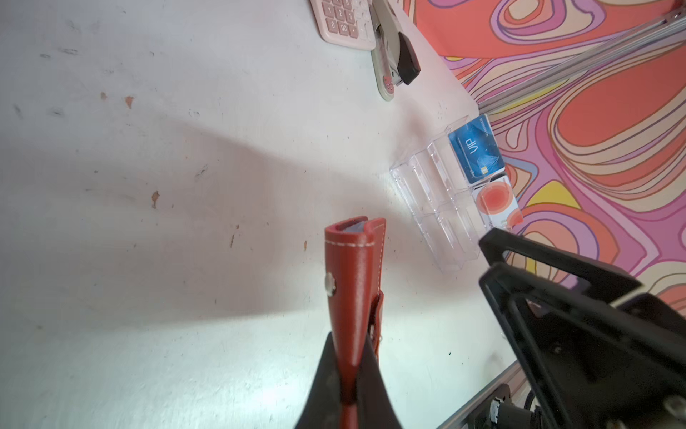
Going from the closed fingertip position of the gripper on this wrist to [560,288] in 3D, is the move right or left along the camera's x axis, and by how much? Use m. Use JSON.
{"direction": "right", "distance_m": 0.093}

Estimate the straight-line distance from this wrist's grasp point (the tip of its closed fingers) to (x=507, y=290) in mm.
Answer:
80

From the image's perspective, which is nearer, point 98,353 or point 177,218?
point 98,353

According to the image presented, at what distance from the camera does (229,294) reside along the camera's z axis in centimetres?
18.1

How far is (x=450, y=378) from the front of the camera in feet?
1.23

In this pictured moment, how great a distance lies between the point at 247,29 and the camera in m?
0.23

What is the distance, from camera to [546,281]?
0.347 ft

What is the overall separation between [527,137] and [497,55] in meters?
0.25

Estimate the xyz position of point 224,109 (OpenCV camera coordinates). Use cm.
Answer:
(-10.3, -8.1, 20.4)

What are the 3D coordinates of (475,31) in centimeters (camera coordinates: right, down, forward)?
(32.5, -41.8, 59.5)

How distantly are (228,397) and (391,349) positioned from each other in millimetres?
191

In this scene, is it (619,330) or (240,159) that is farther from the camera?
(240,159)

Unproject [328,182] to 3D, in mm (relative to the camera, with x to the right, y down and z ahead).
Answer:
(-18, -31, 273)

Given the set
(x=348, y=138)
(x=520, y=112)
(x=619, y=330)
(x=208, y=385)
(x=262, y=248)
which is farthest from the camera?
(x=520, y=112)

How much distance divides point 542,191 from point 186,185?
0.85m

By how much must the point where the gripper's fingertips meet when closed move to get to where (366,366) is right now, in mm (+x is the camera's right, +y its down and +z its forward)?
(7, -6, -20)

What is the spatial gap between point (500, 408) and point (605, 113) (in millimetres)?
715

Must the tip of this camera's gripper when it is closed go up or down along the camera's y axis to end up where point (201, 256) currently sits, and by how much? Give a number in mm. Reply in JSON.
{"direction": "up", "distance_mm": 20}

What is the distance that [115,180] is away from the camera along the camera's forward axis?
149 mm

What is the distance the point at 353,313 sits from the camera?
0.234ft

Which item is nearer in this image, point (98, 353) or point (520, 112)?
point (98, 353)

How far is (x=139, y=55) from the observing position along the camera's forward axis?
6.67 inches

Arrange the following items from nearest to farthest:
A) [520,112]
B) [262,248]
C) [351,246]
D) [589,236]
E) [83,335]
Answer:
[351,246], [83,335], [262,248], [589,236], [520,112]

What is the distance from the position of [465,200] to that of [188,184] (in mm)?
377

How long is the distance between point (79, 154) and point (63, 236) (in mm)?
45

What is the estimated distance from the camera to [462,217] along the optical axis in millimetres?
395

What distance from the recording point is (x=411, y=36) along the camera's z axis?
510 mm
